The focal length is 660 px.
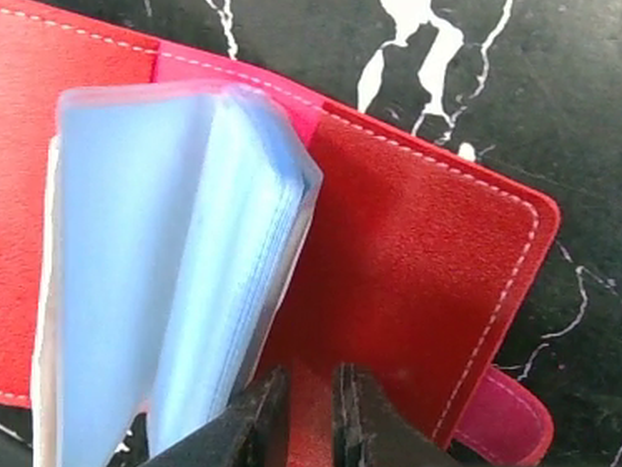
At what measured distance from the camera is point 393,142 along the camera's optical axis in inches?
5.56

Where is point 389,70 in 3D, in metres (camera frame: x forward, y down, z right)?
(0.146, -0.035, 0.017)

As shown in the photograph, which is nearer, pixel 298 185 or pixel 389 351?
pixel 298 185

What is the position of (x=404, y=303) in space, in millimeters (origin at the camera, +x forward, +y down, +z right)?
(144, 16, 21)

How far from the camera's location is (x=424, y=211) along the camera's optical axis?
0.140 metres

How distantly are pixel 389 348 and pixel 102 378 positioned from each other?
2.68 inches

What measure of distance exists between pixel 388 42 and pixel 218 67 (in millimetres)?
37

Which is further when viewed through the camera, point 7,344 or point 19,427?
point 19,427

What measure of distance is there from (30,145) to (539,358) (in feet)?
0.406

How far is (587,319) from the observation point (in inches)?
5.34

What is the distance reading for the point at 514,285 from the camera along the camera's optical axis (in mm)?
137

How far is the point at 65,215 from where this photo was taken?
14.2 cm

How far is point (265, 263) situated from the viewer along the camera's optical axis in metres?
0.128

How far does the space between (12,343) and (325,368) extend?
0.082 metres

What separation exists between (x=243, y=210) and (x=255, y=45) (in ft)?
0.159

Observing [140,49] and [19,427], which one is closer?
[140,49]

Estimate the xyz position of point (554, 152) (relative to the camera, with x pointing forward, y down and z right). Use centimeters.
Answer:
(13.3, -1.7, 5.0)

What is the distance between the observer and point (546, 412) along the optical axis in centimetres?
14.2

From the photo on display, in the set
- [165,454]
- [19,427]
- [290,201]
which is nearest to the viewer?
[165,454]

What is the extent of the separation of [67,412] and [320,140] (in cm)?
8.5

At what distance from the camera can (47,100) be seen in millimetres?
149

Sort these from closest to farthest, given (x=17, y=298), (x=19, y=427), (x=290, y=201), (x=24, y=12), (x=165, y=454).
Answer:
(x=165, y=454) → (x=290, y=201) → (x=24, y=12) → (x=17, y=298) → (x=19, y=427)

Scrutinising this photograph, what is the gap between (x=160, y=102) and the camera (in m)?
0.144
